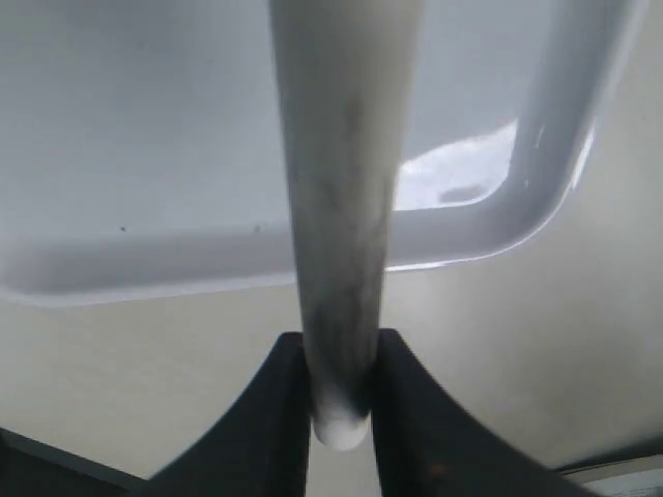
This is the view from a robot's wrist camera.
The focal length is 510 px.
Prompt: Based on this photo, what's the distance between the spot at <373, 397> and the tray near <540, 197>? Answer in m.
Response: Best guess: 0.104 m.

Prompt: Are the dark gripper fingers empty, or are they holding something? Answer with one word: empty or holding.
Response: holding

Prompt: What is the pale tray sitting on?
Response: a plain beige surface

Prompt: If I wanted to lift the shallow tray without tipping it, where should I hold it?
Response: by two opposite edges

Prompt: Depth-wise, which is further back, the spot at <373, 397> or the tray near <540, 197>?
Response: The tray near <540, 197> is further away.

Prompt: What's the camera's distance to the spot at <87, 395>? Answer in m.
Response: It's about 0.228 m away.

